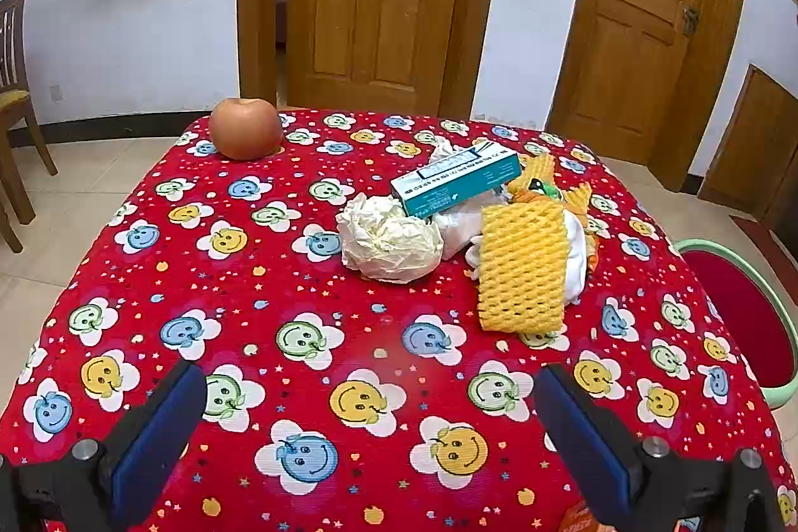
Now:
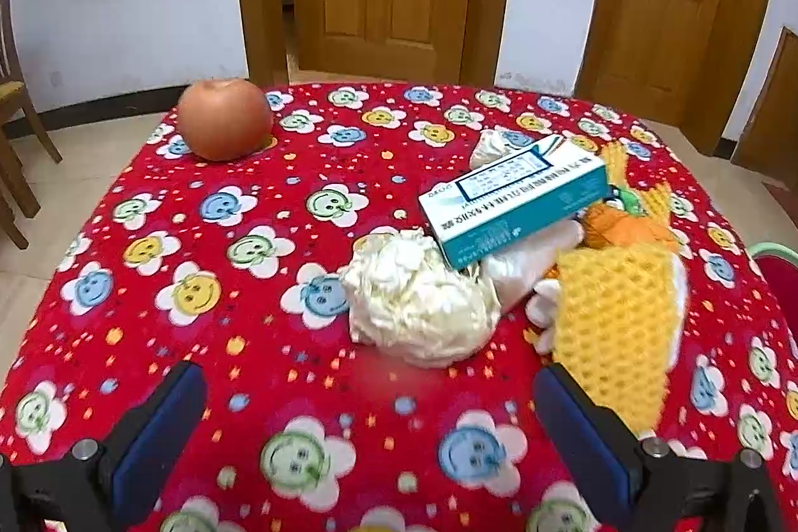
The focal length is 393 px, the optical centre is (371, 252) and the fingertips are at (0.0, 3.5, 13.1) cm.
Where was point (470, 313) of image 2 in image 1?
[422, 241]
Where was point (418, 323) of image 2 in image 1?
[388, 246]
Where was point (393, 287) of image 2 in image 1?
[372, 220]
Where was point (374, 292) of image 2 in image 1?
[360, 224]
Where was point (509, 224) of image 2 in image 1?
[449, 191]
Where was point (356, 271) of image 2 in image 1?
[348, 212]
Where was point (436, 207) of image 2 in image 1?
[402, 184]
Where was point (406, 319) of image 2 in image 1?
[380, 243]
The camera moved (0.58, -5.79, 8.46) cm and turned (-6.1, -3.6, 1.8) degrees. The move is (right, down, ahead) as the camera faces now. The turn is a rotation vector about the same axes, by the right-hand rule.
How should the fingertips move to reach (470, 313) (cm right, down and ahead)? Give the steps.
In image 1: (422, 241)
Lens distortion: small
With the camera's turn undone = (422, 241) rotated by (6.1, 3.6, -1.8) degrees = (447, 196)
Shift in y = 196 - 313 = -117 px
Pixels from centre = 196 - 252 = -56 px
Depth = (focal length * move down - pixels from centre * move ahead) / shift = (393 * (-5.79) - (-56) * 8.46) / (-117) = (-2275.47 - (-473.76)) / (-117) = -1801.71 / (-117) = 15.4 cm
Right of the camera = (x - centre x) * depth / focal length = (470 - 371) * 15.4 / 393 = 3.9 cm
Down from the camera = (y - centre y) * depth / focal length = (313 - 252) * 15.4 / 393 = 2.4 cm
From the fingertips = (right, down, depth) - fingertips = (3.9, 2.4, 15.4) - (0.0, 3.5, 13.1) = (3.9, -1.1, 2.3) cm
Is that point where the fingertips would close? no
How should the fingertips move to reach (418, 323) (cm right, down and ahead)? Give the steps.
In image 1: (388, 246)
Lens distortion: small
With the camera's turn undone = (388, 246) rotated by (6.1, 3.6, -1.8) degrees = (412, 203)
Shift in y = 203 - 323 = -120 px
Pixels from centre = 203 - 252 = -49 px
Depth = (focal length * move down - pixels from centre * move ahead) / shift = (393 * (-5.79) - (-49) * 8.46) / (-120) = (-2275.47 - (-414.54)) / (-120) = -1860.93 / (-120) = 15.5 cm
Right of the camera = (x - centre x) * depth / focal length = (418 - 371) * 15.5 / 393 = 1.9 cm
Down from the camera = (y - centre y) * depth / focal length = (323 - 252) * 15.5 / 393 = 2.8 cm
From the fingertips = (right, down, depth) - fingertips = (1.9, 2.8, 15.5) - (0.0, 3.5, 13.1) = (1.9, -0.7, 2.4) cm
Is that point where the fingertips would close? no
